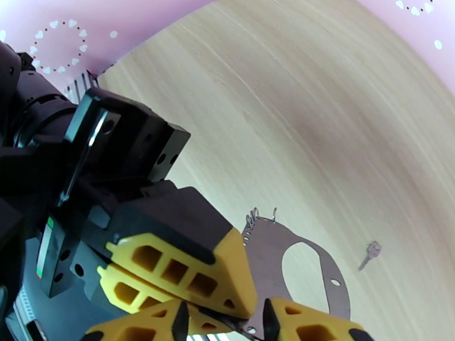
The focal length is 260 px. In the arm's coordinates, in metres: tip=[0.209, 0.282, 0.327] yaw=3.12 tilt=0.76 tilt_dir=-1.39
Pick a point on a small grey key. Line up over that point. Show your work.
Small grey key: at (374, 248)
Where the gripper would land: (228, 309)
Error right in the image ≈ 0.190 m
Error up in the image ≈ 0.009 m
Image right, in the arm's axes = (cos(yaw), sin(yaw)) = (cos(3.12), sin(3.12)) = (-1.000, 0.022)
Image up, in the arm's axes = (-sin(yaw), cos(yaw)) = (-0.022, -1.000)
Move = error right × image right + error up × image up = 0.190 × (-1.000, 0.022) + 0.009 × (-0.022, -1.000) = (-0.190, -0.005) m
Goal = tip + move = (0.209, 0.282) + (-0.190, -0.005) = (0.019, 0.277) m
Distance to move = √((-0.190)² + (-0.005)²) = 0.190 m
Lined up to begin with (within 0.02 m)? 0.190 ≥ 0.02, so no
